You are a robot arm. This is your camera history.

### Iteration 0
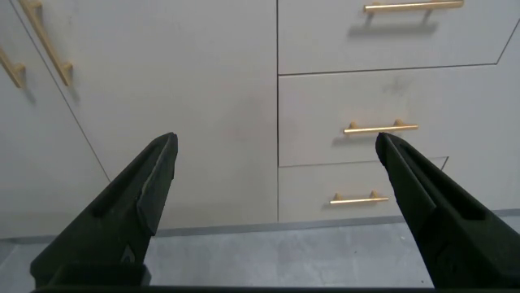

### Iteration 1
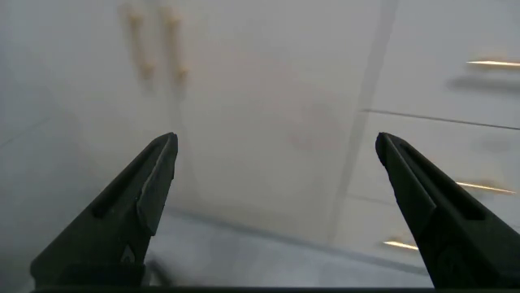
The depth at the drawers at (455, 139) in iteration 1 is 44.7 cm.
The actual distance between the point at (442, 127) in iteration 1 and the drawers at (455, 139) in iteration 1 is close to 3.4 cm.
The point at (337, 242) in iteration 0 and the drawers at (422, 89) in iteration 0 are 46.3 cm apart.
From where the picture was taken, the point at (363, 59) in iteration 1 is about 40.9 cm away.
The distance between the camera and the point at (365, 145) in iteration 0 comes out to 55.0 cm.
